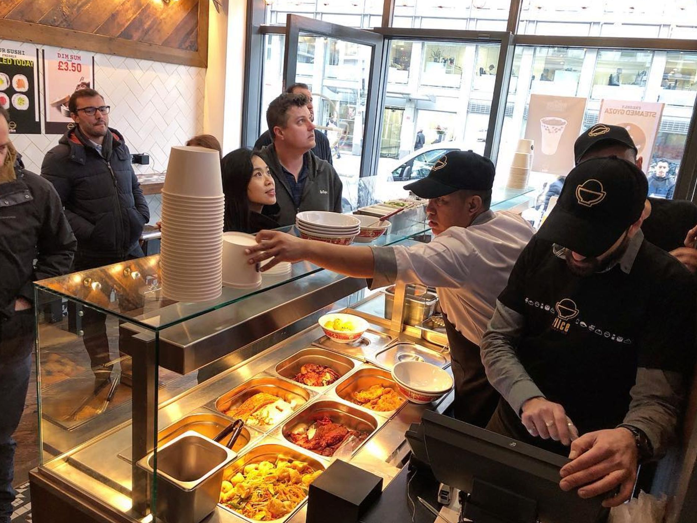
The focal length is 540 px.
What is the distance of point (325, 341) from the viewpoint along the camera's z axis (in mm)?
2537

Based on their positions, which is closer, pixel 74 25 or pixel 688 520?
pixel 688 520

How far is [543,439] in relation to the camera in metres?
1.50

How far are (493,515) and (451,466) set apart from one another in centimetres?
12

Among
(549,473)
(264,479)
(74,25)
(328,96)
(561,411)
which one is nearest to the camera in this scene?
(549,473)

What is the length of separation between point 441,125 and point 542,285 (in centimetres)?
471

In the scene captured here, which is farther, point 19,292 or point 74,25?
point 74,25

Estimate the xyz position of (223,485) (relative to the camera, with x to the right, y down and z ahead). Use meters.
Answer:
(-0.38, 0.69, 1.66)

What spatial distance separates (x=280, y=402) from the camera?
2.08 m

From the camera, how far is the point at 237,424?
5.90 feet

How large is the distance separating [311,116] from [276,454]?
73.3 inches

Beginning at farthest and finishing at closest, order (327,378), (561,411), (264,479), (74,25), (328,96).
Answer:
1. (328,96)
2. (74,25)
3. (327,378)
4. (264,479)
5. (561,411)

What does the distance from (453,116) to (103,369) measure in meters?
5.07

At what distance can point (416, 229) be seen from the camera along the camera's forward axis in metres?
2.39

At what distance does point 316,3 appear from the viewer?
6.19 m

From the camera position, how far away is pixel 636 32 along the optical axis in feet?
15.9

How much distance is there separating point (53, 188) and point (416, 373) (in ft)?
6.25

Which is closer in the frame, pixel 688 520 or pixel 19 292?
pixel 688 520

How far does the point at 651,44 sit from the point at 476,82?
157cm

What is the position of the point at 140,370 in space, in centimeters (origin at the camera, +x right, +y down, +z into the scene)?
(-50, 26, 129)

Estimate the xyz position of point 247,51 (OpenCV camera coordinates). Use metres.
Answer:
(-1.19, -2.47, 6.39)

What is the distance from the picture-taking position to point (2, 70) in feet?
14.6

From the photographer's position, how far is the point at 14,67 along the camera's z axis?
4.54 m
